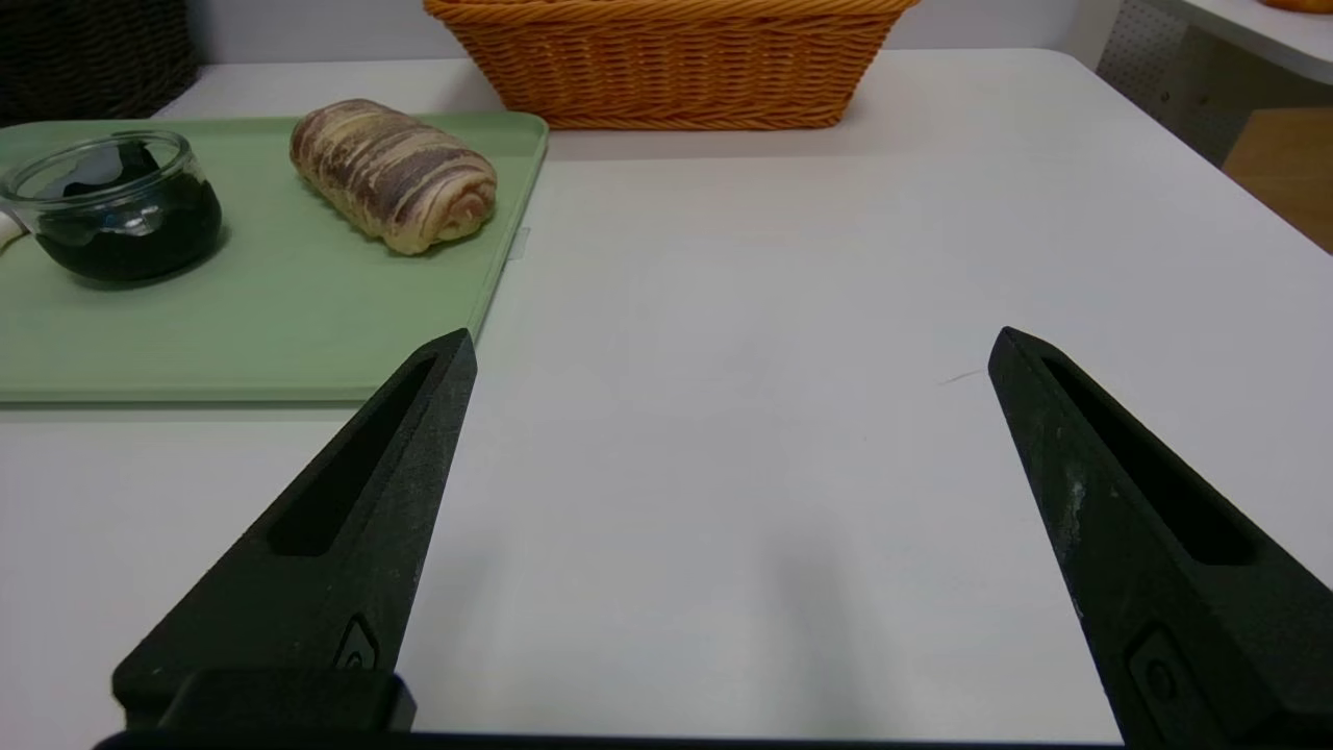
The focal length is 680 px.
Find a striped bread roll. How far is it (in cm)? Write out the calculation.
Position in the image: (404, 180)
Edges: (359, 227), (421, 122)
Size in pixels = sqrt((421 - 359)^2 + (227 - 122)^2) = 122 px
True size ≈ 6.4 cm
Distance = focal length * true size / size in pixels = 680 * 6.4 / 122 = 35.7 cm
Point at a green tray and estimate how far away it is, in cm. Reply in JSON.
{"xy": [288, 324], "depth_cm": 30.1}
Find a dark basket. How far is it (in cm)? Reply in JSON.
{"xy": [99, 60], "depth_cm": 45.2}
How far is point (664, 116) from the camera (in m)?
0.442
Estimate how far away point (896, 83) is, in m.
0.505
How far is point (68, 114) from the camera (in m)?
0.461
